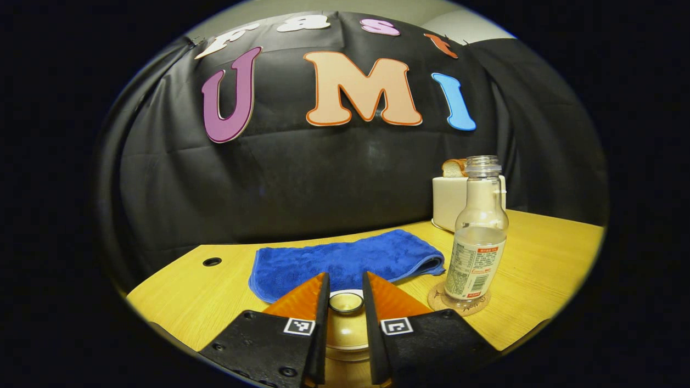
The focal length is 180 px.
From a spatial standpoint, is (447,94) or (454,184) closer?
(454,184)

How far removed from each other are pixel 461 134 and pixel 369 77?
38.9 centimetres

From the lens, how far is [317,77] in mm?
381

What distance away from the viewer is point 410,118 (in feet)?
1.49

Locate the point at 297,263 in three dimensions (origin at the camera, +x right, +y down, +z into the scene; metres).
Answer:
(-0.080, 0.130, 0.264)

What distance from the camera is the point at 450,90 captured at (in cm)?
47.4

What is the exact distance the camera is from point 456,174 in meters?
0.38

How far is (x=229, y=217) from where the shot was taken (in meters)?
0.41

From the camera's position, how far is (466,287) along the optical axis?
0.411ft

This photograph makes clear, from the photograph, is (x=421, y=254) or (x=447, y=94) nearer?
(x=421, y=254)

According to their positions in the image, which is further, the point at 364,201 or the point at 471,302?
the point at 364,201

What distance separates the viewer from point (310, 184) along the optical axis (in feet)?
1.44

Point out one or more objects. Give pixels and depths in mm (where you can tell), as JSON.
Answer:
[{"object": "folded blue towel", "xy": [347, 258], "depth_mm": 268}, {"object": "gold teacup lid", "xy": [347, 332]}, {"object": "round coaster", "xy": [475, 307]}, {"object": "cream toaster", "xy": [450, 201], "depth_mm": 396}, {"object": "clear water bottle", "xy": [476, 238]}]

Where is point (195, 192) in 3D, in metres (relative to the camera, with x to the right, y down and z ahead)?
(-0.435, -0.008, 0.375)

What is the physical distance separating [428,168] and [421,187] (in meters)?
0.07

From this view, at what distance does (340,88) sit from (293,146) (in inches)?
8.74

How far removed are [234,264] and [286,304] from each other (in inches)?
12.66

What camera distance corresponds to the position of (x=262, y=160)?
0.41m
